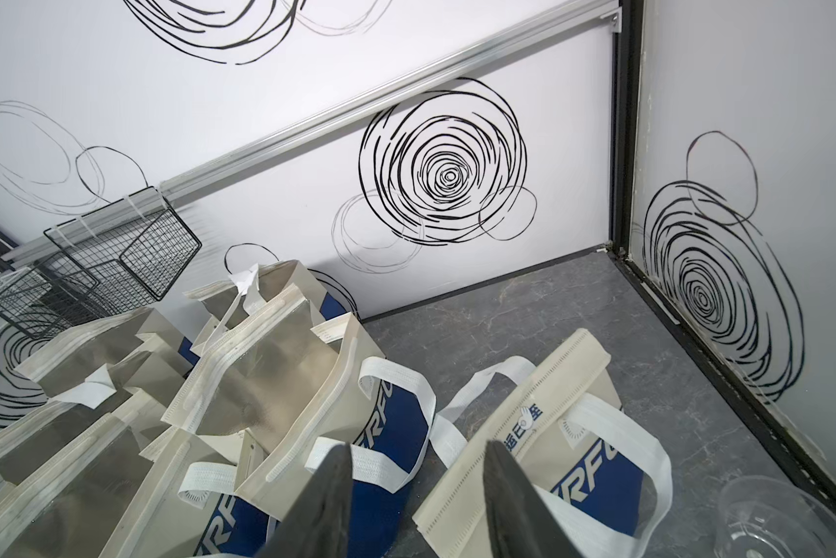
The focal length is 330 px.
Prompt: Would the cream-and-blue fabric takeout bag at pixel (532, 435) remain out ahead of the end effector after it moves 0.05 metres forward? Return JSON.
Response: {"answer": true}

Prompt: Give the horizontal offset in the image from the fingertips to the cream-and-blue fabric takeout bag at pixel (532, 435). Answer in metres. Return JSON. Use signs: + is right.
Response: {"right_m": 0.087}

